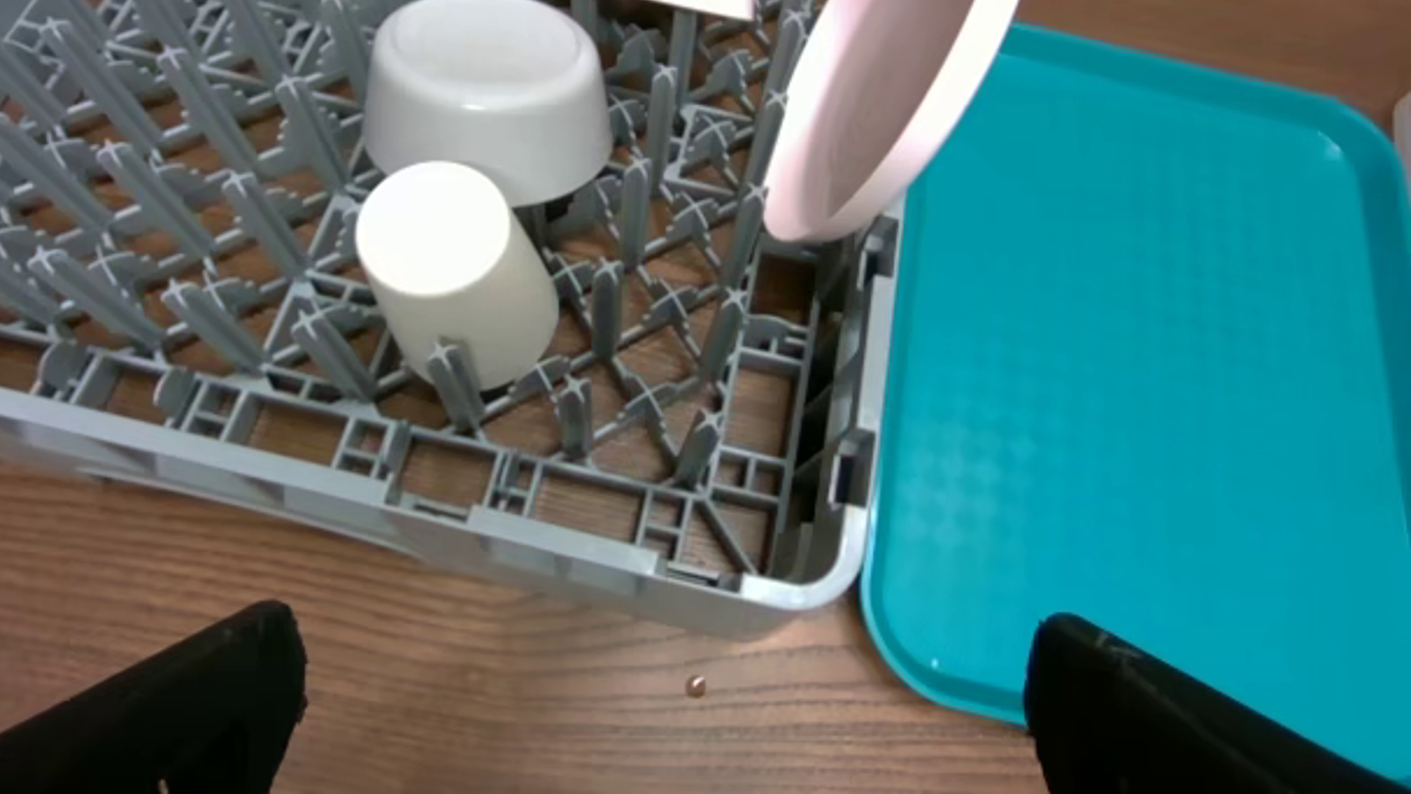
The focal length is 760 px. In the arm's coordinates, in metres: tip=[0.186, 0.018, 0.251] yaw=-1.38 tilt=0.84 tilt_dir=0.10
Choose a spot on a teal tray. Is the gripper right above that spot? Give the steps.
Teal tray: at (1144, 471)
Spot straight below the gripper: (605, 667)
Error right in the picture ≈ 0.275 m
Error up in the picture ≈ 0.097 m
Picture right, in the arm's axes = (cos(yaw), sin(yaw)) = (cos(-1.38), sin(-1.38)) = (0.190, -0.982)
Picture up, in the arm's axes = (-sin(yaw), cos(yaw)) = (0.982, 0.190)
Move = error right × picture right + error up × picture up = 0.275 × (0.190, -0.982) + 0.097 × (0.982, 0.190) = (0.148, -0.252) m
New position = tip + move = (0.186, 0.018) + (0.148, -0.252) = (0.334, -0.234) m
Distance to move = √(0.148² + (-0.252)²) = 0.292 m
Lined up (within 0.02 m)? 0.292 ≥ 0.02, so no
